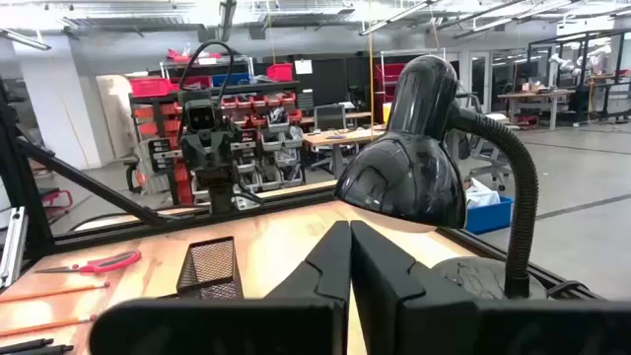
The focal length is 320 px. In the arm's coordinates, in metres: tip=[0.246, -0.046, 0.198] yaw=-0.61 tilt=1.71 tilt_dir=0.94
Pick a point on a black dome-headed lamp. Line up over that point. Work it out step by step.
Black dome-headed lamp: pixel (399, 181)
Spot straight below the gripper: below the picture
Offset right in the picture ≈ 0.053 m
Offset up in the picture ≈ 0.147 m
Picture right, in the arm's axes = (cos(yaw), sin(yaw)) = (cos(-0.61), sin(-0.61)) = (0.820, -0.573)
Picture up, in the arm's axes = (-sin(yaw), cos(yaw)) = (0.573, 0.820)
Move = offset right * picture right + offset up * picture up = 0.053 * (0.820, -0.573) + 0.147 * (0.573, 0.820) = (0.128, 0.090) m
Target = tip + move = (0.246, -0.046) + (0.128, 0.090) = (0.374, 0.044) m
Length of the move = sqrt(0.128^2 + 0.090^2) = 0.156 m
Lined up already (within 0.02 m)? 0.156 >= 0.02, so no
